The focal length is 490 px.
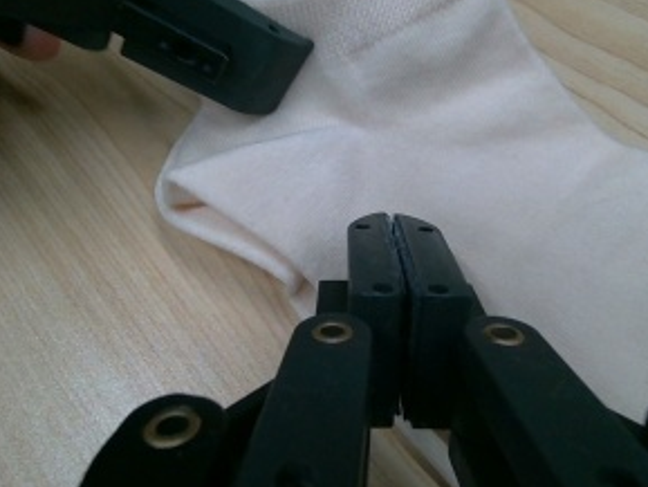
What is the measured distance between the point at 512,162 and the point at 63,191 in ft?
0.393

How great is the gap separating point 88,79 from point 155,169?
48mm

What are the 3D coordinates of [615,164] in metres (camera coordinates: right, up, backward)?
(0.062, 0.017, -0.100)

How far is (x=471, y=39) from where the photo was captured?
0.349ft

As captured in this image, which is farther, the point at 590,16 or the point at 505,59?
the point at 590,16

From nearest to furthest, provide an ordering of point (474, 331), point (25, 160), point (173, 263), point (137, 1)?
1. point (474, 331)
2. point (137, 1)
3. point (173, 263)
4. point (25, 160)

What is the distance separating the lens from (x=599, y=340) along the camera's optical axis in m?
0.087

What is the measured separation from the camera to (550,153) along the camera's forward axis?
0.104m

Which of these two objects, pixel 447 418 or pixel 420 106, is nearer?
pixel 447 418

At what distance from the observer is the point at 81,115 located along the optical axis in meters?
0.153

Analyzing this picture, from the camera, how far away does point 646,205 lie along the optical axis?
3.71 inches

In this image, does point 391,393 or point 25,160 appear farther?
point 25,160

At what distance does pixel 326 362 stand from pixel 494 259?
51mm

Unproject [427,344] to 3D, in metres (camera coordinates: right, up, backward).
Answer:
(0.015, -0.015, -0.071)

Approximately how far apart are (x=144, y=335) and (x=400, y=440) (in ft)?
0.207

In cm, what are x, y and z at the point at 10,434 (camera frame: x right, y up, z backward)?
(-6.9, -4.2, -11.0)

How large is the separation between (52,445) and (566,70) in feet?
0.526

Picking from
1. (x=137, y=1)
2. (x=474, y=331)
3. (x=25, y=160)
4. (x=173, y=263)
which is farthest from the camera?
(x=25, y=160)

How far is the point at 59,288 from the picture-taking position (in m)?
0.125

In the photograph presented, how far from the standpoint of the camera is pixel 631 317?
0.284 feet

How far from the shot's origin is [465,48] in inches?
4.20

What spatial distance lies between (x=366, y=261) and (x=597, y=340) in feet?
0.150

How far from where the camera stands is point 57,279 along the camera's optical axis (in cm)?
12.7
